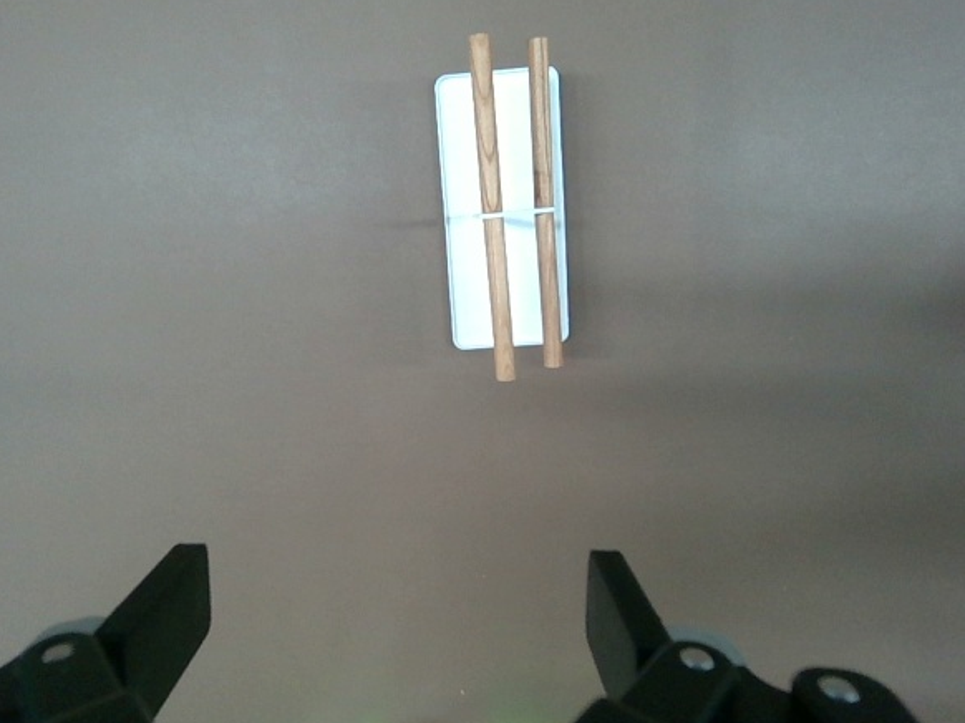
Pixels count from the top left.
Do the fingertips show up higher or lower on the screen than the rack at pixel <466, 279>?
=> lower
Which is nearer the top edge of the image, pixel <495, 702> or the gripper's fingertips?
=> the gripper's fingertips
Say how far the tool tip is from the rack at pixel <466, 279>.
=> 42.4 centimetres
